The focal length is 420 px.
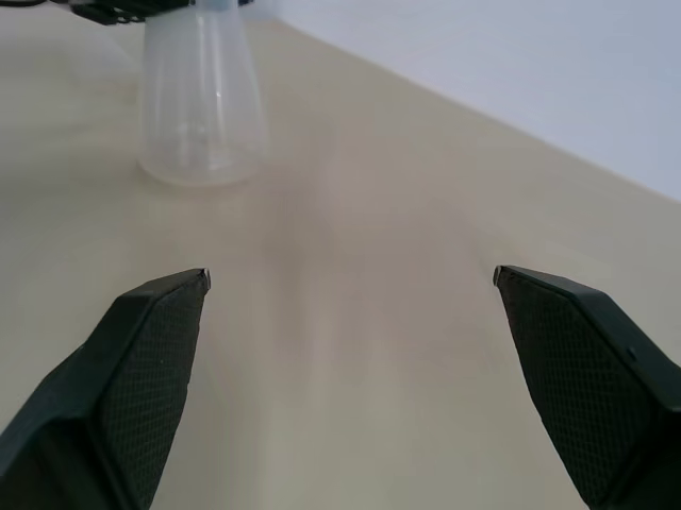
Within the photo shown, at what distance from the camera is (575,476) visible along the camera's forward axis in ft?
0.231

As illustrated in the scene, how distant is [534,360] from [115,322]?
0.078m

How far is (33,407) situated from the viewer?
0.181 ft

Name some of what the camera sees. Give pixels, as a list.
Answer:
- bottle (202, 118)

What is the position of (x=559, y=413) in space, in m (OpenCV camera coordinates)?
(0.040, 0.029, 0.075)

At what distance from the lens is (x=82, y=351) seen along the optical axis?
6.2 cm

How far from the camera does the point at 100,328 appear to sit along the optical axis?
0.065m

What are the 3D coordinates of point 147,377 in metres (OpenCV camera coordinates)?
(-0.030, 0.020, 0.067)

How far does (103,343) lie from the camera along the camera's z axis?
6.3 cm

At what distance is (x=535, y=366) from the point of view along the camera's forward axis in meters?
0.083

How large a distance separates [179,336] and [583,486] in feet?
0.250

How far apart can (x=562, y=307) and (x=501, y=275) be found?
2.8 centimetres

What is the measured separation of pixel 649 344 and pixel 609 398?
0.034 ft

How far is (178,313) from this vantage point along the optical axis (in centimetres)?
8.1

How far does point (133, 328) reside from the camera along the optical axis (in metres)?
0.065

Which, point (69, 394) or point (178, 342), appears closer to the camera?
point (69, 394)
